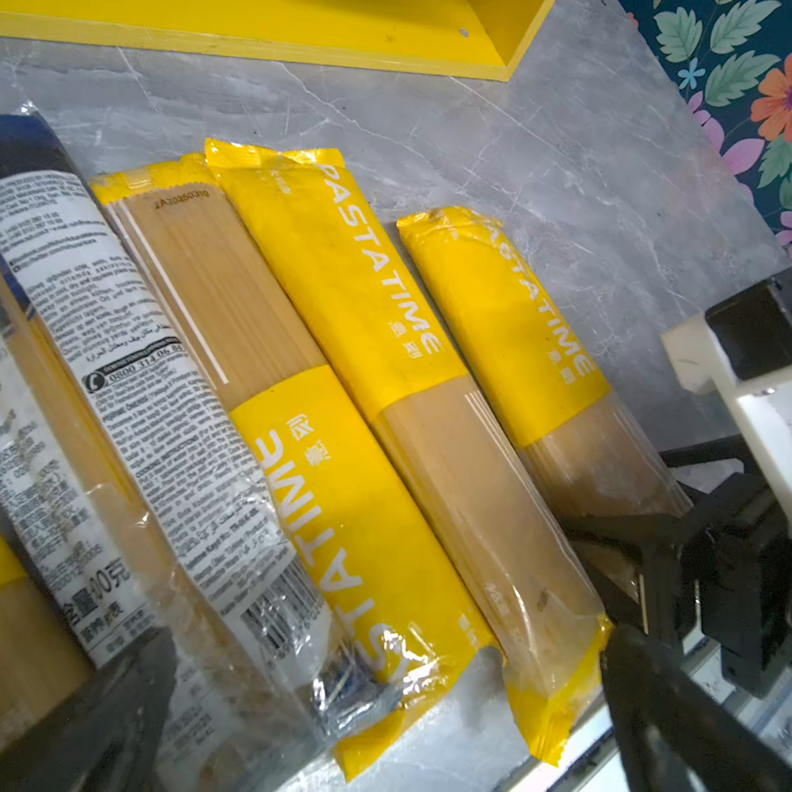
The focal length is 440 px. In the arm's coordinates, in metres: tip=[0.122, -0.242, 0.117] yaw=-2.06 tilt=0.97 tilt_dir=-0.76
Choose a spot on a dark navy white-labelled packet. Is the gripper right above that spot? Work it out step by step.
Dark navy white-labelled packet: at (12, 383)
Spot straight below the gripper: (315, 646)
Offset right in the image: about -0.112 m
Offset up in the image: about 0.078 m
Image right, in the arm's axes = (cos(yaw), sin(yaw)) = (cos(-2.06), sin(-2.06)) = (-0.470, -0.883)
Image up, in the arm's axes = (-sin(yaw), cos(yaw)) = (0.883, -0.470)
Move = offset right * image right + offset up * image up = -0.112 * (-0.470, -0.883) + 0.078 * (0.883, -0.470) = (0.122, 0.062) m
Target = tip + move = (0.122, -0.242) + (0.122, 0.062) = (0.244, -0.180) m
Distance to move = sqrt(0.122^2 + 0.062^2) = 0.137 m
Lined up (within 0.02 m)? 0.137 >= 0.02, so no
